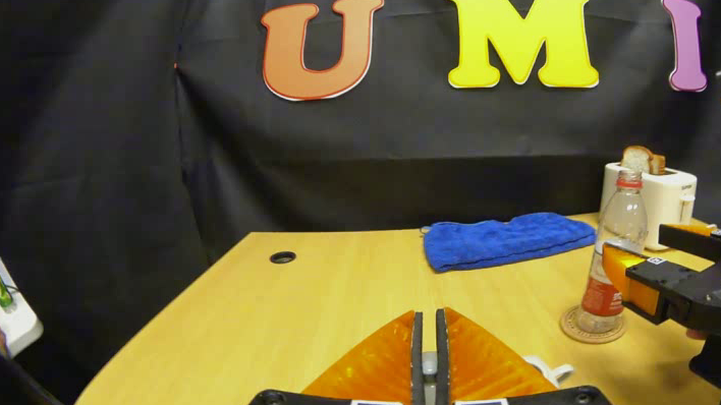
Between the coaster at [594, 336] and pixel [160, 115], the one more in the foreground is the coaster at [594, 336].
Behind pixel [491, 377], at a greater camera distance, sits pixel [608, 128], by 43cm.
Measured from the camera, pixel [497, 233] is 55cm away.
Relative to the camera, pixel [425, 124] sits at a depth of 63cm.
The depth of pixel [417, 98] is 62cm.
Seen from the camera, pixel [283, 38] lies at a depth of 67cm.
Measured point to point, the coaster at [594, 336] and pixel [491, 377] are 31cm apart.
